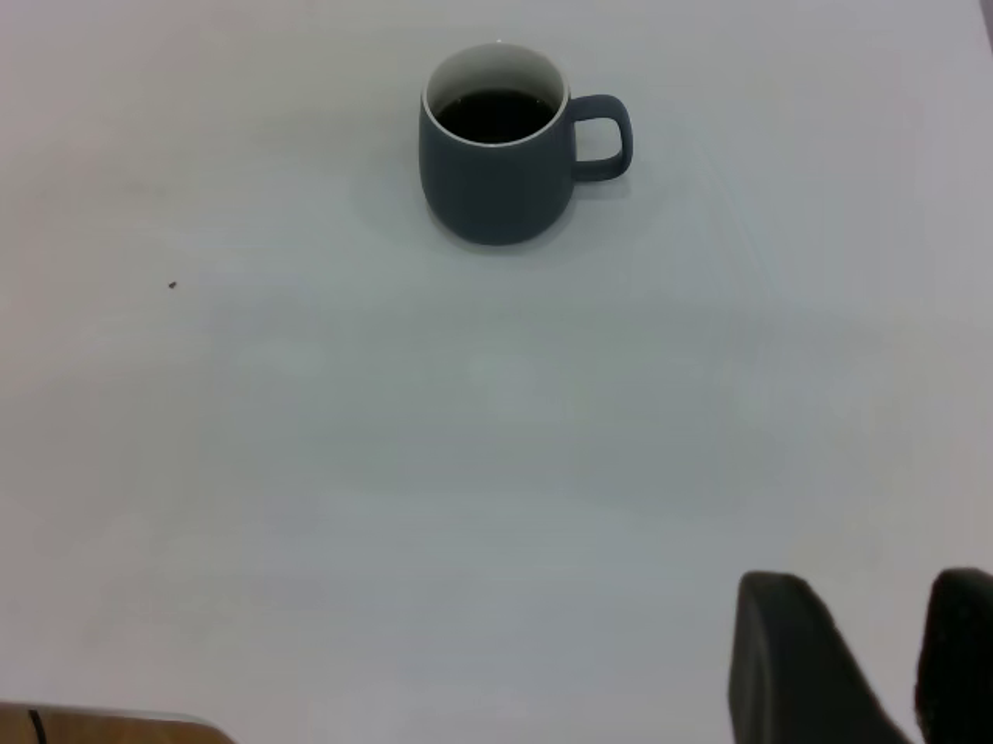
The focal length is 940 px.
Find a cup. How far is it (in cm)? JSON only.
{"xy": [494, 180], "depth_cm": 52.8}
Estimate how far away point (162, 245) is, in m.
0.58
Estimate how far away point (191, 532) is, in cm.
49.2
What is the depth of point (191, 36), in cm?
66.6
